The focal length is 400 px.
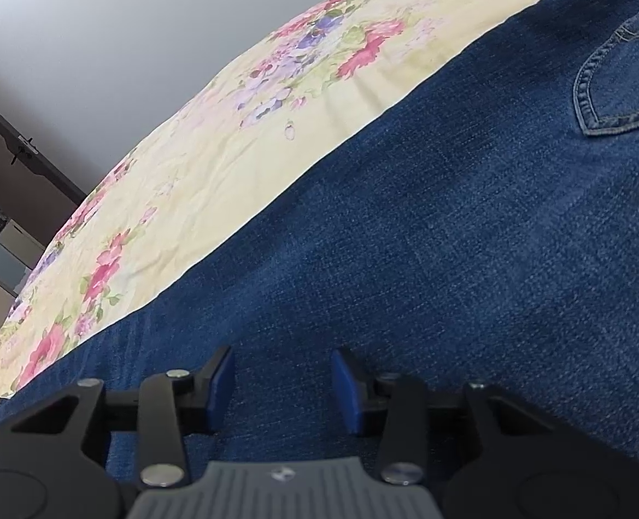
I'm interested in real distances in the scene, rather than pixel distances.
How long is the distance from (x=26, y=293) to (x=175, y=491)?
980 millimetres

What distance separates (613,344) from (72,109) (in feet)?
8.345

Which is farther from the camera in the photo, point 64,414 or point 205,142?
point 205,142

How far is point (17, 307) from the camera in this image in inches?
29.72

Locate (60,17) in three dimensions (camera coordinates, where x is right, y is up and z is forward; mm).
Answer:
(-1344, 1302, 1563)

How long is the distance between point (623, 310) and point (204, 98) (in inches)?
34.23

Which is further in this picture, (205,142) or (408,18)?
(205,142)

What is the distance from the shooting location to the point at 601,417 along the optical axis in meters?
0.080

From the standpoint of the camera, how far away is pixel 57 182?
80.14 inches

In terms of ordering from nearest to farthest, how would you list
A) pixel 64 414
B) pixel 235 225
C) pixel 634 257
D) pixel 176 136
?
pixel 64 414 < pixel 634 257 < pixel 235 225 < pixel 176 136

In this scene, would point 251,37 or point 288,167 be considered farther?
point 251,37

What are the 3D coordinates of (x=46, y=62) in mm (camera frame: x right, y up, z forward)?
(-1522, 1135, 1733)

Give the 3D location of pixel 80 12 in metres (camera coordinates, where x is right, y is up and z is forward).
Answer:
(-1.203, 1.290, 1.560)

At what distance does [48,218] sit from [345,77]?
263.4 centimetres

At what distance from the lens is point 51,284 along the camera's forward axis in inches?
26.46

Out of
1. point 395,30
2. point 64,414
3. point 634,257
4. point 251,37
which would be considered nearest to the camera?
point 64,414

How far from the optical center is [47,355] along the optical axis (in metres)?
0.433

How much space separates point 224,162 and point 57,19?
207.6cm

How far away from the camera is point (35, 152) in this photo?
1875mm

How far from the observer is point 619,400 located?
0.078m

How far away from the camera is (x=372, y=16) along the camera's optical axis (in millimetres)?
457

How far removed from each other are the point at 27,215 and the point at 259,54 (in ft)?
7.891

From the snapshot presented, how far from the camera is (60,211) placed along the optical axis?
2211 mm
